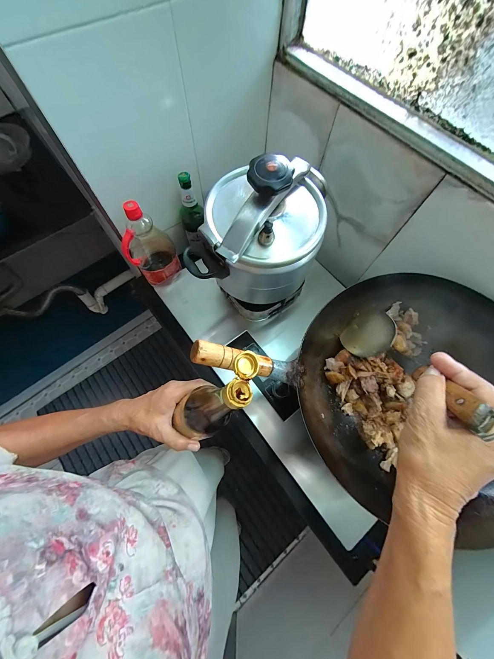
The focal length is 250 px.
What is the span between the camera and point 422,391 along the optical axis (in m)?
0.224

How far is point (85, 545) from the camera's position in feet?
0.681

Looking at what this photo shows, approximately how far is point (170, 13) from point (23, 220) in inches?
32.33

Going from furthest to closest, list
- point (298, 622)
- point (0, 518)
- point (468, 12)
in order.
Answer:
point (298, 622), point (468, 12), point (0, 518)

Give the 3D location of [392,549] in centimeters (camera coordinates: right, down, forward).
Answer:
(11.9, 18.1, 20.3)

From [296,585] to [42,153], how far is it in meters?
1.711

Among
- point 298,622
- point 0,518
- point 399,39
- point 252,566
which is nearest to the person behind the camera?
point 0,518

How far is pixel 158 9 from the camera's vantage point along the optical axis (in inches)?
15.00

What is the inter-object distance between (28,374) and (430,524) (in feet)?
6.540

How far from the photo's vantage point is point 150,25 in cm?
40.3

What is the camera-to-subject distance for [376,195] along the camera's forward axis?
539 millimetres

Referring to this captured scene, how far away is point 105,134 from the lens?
63.3cm

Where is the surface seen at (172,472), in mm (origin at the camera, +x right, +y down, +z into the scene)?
(-130, 251, 433)

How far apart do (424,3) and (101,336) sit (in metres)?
1.671

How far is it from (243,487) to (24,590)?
123.3 cm

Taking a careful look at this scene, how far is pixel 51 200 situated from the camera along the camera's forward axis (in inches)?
32.58

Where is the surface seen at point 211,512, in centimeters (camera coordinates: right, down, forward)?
(-6.6, 34.3, 46.2)

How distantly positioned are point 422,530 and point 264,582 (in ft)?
4.083

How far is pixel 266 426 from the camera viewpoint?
0.764 m

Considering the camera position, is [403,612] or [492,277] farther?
[492,277]

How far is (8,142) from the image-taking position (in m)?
0.687

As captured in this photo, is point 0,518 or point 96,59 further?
point 96,59

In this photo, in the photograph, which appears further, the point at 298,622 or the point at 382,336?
the point at 298,622
